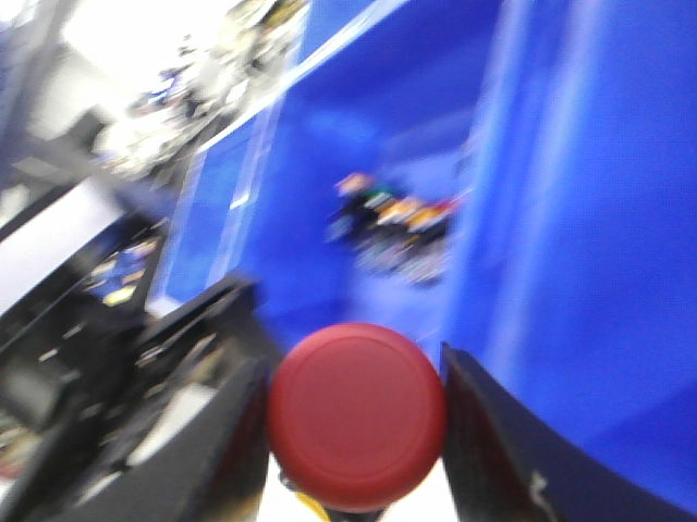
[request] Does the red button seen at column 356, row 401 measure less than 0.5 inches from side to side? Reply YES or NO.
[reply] NO.
